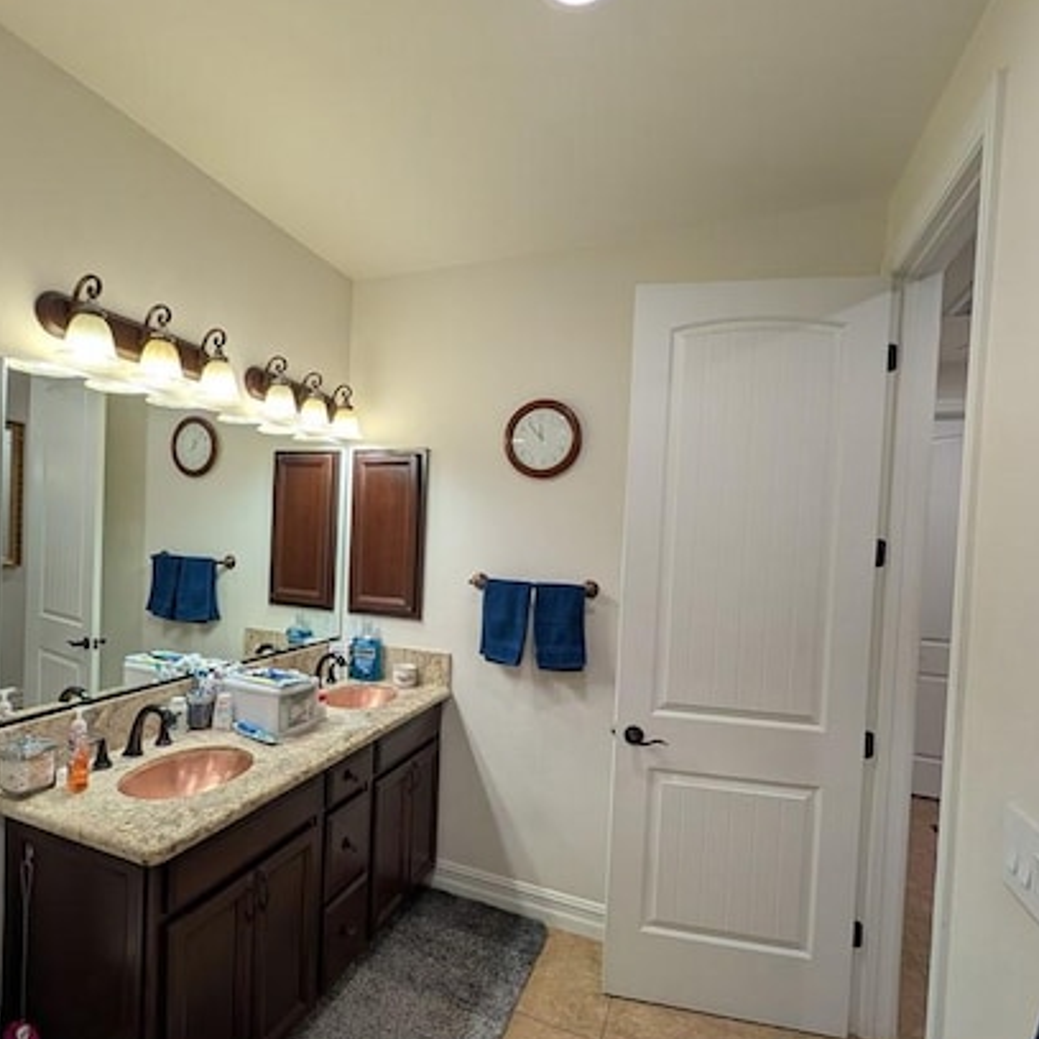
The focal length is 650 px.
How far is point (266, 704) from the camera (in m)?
2.027
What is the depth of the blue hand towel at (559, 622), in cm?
245.3
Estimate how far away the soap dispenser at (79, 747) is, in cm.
161.6
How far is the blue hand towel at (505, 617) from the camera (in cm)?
252.3
